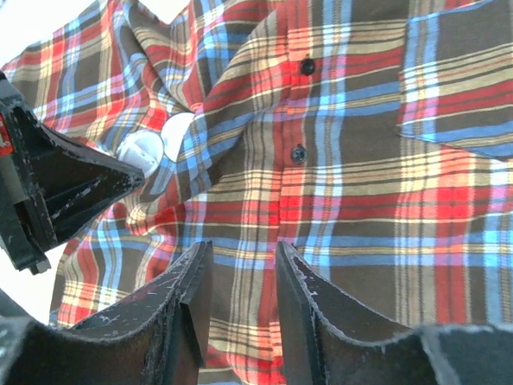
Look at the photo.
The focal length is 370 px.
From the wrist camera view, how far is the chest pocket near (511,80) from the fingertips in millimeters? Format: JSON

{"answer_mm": 201}

